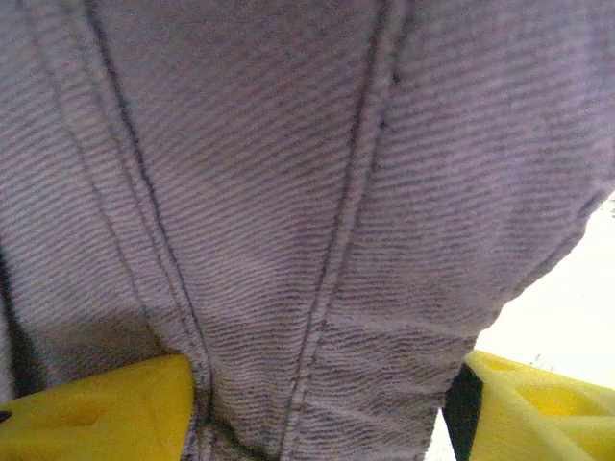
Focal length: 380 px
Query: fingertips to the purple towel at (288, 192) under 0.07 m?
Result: yes
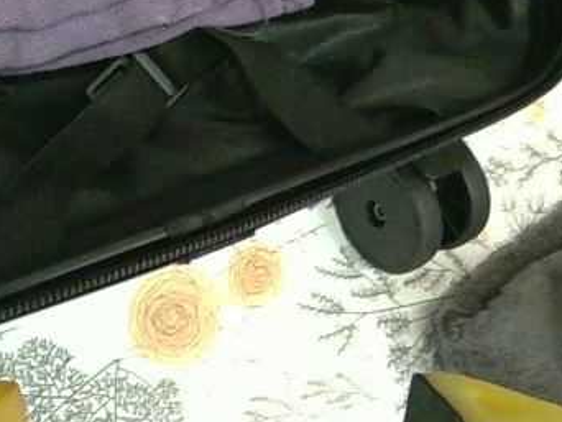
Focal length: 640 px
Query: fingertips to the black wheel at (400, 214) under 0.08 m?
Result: no
